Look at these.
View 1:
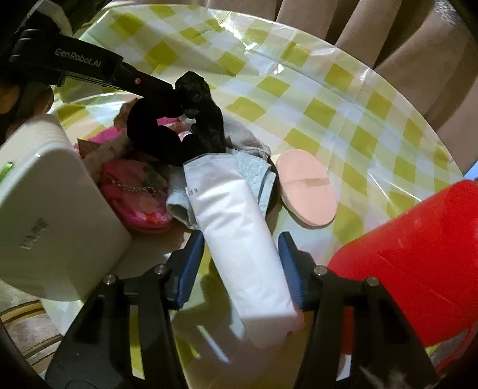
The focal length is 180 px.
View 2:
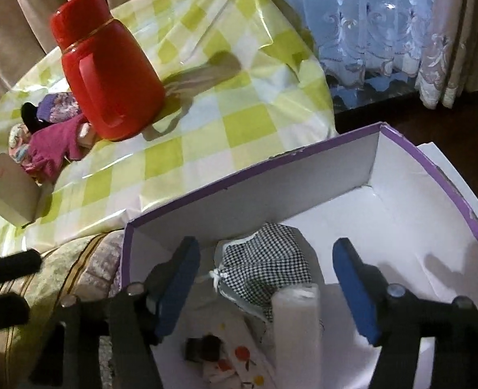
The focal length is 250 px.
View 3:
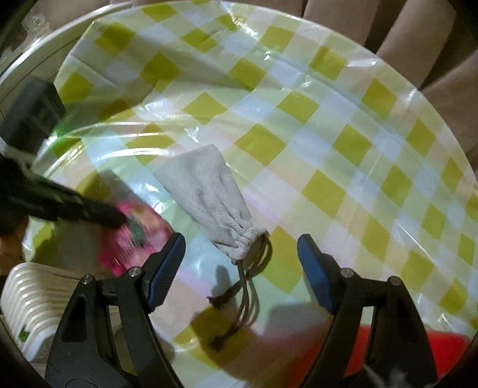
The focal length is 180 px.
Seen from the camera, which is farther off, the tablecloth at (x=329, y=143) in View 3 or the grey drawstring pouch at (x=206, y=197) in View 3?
the tablecloth
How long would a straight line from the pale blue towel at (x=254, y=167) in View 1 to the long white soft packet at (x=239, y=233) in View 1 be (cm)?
7.3cm
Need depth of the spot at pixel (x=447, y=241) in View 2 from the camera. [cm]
19.3cm
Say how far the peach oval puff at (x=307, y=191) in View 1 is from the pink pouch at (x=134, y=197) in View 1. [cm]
17.1cm
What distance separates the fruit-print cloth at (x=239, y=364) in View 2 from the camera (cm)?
22.6cm
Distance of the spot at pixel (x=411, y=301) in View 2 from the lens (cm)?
6.4cm
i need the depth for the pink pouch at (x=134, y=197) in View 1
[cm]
11.6cm
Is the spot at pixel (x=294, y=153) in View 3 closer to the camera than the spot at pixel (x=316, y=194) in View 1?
no
